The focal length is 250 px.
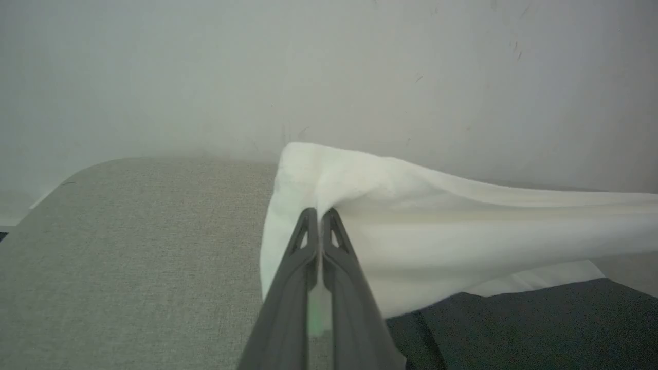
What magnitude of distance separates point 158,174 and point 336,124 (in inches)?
12.29

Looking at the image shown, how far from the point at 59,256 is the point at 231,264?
0.159 m

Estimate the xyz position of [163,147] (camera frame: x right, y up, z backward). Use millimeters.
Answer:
(-327, 63, -508)

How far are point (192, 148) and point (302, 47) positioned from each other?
0.300 m

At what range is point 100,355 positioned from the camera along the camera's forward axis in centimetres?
16.4

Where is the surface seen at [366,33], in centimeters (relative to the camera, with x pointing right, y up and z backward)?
(6.6, 23.3, -40.2)

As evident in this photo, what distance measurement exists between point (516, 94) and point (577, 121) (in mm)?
196

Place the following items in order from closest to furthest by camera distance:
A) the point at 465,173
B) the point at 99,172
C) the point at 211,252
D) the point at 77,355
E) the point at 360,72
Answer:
1. the point at 77,355
2. the point at 211,252
3. the point at 99,172
4. the point at 360,72
5. the point at 465,173

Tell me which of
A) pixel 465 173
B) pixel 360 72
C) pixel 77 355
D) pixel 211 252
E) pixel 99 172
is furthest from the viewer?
pixel 465 173

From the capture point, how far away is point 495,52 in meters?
0.435

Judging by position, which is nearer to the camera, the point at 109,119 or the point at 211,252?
the point at 211,252

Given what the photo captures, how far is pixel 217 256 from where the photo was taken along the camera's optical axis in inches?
9.27

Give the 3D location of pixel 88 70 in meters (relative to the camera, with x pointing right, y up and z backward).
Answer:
(-0.395, 0.181, -0.404)

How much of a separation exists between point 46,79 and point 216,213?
0.428m

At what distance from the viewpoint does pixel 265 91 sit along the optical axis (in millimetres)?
451

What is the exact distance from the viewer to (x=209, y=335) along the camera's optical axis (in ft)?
0.597

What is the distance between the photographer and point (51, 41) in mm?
370

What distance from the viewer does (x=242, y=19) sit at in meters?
0.378

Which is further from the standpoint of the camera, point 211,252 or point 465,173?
point 465,173

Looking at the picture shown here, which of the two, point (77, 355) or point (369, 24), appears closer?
point (77, 355)

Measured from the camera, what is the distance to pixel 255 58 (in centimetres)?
41.4

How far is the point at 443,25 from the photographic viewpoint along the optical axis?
0.402 m

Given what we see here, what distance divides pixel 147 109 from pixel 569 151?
3.074ft
